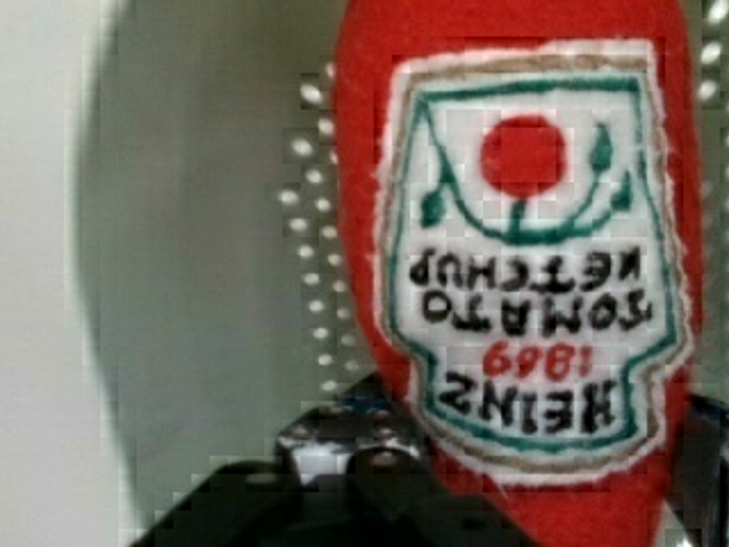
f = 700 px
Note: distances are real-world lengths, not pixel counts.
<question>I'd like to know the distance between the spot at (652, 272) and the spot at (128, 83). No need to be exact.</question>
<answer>roughly 129 mm</answer>
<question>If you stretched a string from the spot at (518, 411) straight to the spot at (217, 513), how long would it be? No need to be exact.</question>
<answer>roughly 59 mm</answer>
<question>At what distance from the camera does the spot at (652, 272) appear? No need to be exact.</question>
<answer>roughly 127 mm</answer>
